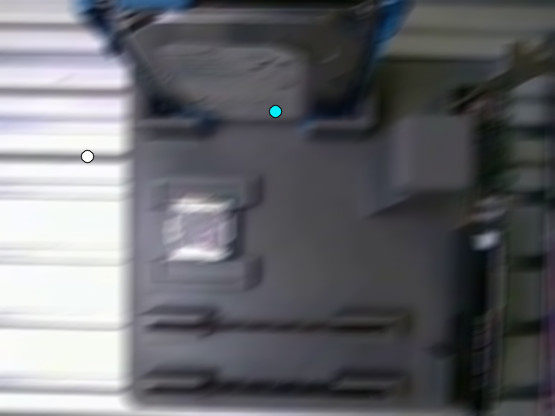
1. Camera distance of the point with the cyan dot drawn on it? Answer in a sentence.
In this image, the depth of the point with the cyan dot drawn on it is roughly 351 millimeters.
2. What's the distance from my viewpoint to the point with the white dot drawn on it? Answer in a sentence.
The point with the white dot drawn on it is at a depth of 380 millimeters.
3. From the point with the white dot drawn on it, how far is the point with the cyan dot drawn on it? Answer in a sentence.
The estimated distance from the point with the cyan dot drawn on it to the point with the white dot drawn on it is 119 millimeters.
